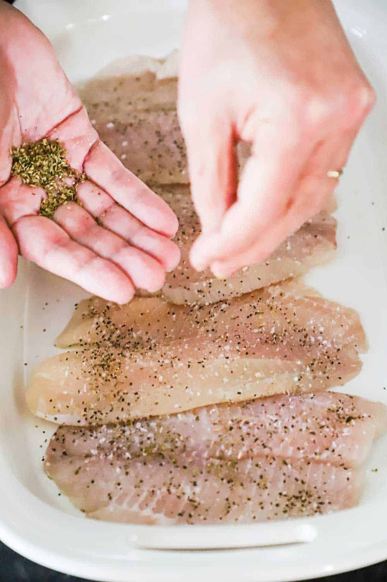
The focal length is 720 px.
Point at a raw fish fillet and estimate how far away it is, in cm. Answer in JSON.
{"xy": [198, 356], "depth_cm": 39.7}
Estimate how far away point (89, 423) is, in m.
0.389
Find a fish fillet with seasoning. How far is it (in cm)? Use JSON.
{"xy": [221, 462], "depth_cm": 37.5}
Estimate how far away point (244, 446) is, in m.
0.377
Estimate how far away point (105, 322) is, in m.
0.420
